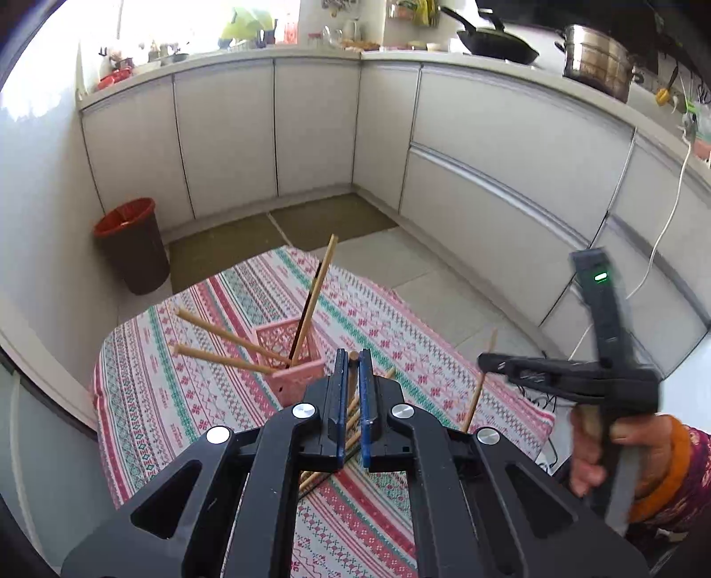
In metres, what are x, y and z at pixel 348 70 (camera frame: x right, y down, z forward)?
(-0.033, -0.969, 0.922)

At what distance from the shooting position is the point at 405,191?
1.050 metres

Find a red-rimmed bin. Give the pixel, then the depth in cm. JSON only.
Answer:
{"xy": [133, 245], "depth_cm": 67.6}

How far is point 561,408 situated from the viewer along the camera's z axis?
0.586 m

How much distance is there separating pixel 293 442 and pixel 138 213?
44.21 inches

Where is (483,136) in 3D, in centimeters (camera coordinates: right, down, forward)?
(37.8, -45.4, 65.0)

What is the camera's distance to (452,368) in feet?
1.355

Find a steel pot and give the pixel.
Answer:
(597, 60)

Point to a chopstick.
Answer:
(353, 391)

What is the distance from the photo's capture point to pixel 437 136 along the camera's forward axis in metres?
0.796

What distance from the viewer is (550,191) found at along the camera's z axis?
543 mm

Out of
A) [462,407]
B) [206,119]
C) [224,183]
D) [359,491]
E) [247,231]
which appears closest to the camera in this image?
[359,491]

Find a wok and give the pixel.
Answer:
(497, 45)

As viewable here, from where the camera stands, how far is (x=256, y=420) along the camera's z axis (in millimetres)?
331

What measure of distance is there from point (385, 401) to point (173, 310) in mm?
506

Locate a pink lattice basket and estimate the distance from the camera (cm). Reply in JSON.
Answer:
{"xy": [291, 355], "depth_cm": 34.4}

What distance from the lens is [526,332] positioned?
30.88 inches

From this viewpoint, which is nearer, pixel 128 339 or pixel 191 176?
pixel 128 339

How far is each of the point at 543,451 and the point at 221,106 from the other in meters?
1.538

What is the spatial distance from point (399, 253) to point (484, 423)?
81.2cm

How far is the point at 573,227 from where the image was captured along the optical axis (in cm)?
51.8

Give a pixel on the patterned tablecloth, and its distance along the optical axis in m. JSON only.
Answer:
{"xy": [177, 400], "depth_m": 0.329}
